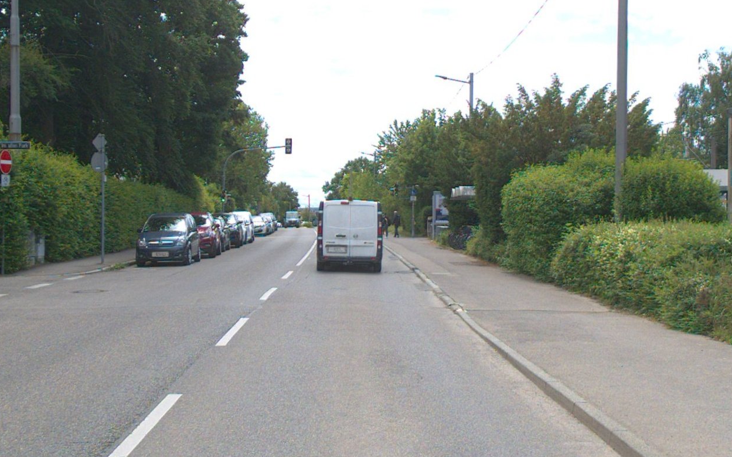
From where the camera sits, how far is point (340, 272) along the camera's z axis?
26.4 m

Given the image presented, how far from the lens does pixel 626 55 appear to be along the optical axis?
888 inches

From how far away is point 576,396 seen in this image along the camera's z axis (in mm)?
7817

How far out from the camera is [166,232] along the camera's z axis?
2975 centimetres

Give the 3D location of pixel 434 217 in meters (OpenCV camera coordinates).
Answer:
(4.34, -0.64, 59.75)

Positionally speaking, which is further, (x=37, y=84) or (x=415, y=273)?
(x=37, y=84)

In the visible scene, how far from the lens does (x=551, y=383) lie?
8.60 metres

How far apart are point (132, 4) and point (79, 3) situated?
235 cm

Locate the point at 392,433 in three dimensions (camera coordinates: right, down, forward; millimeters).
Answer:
(187, 1380, 6705)

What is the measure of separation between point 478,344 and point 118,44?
36.1 meters

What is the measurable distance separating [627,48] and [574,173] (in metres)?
3.71

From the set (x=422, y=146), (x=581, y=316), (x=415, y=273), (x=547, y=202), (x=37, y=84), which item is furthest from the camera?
(x=422, y=146)

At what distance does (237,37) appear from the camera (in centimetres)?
5383

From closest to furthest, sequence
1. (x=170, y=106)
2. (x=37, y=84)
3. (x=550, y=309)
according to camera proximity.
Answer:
1. (x=550, y=309)
2. (x=37, y=84)
3. (x=170, y=106)

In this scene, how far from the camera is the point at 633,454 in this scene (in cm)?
630

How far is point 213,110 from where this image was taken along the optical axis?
55567 mm

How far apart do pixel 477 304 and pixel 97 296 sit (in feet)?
24.6

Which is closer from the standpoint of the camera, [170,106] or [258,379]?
[258,379]

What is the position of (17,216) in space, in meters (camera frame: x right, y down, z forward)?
(-9.10, -0.29, 24.72)

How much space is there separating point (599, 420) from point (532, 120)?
957 inches

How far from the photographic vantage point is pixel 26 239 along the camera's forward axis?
992 inches

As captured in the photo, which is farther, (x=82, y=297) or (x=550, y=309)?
(x=82, y=297)

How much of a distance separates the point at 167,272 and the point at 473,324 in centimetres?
1453
